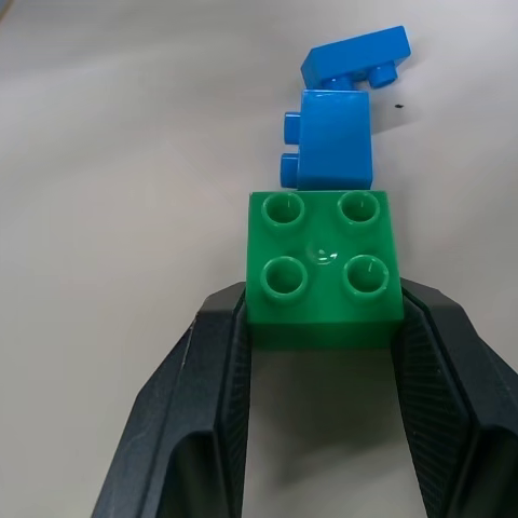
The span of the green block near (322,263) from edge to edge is 3.0 centimeters.
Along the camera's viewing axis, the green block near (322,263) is 8.4 centimeters out.
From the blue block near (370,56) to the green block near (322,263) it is 7.7 centimeters.
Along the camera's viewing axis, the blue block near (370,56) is 12.7 centimeters out.
